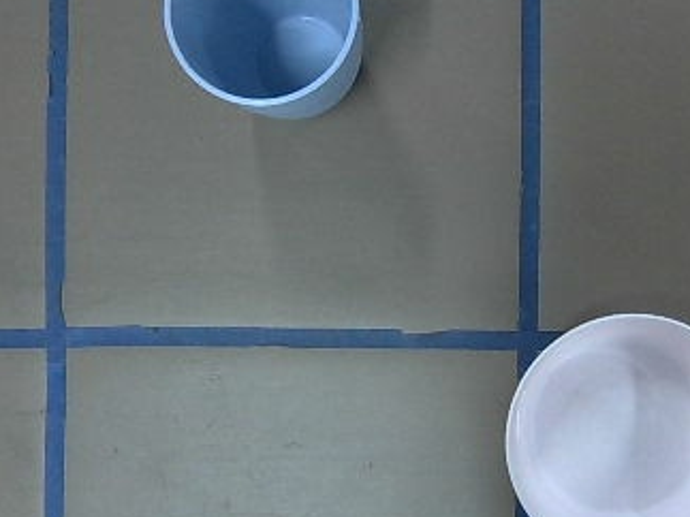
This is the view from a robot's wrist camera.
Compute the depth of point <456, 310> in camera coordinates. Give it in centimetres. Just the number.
48.7

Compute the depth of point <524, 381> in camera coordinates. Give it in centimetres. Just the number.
44.8

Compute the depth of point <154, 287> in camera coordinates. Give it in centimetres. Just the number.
50.4

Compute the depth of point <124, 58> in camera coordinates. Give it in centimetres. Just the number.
50.5

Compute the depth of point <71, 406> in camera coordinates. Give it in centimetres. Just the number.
50.6

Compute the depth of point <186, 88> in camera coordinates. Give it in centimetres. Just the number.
50.3

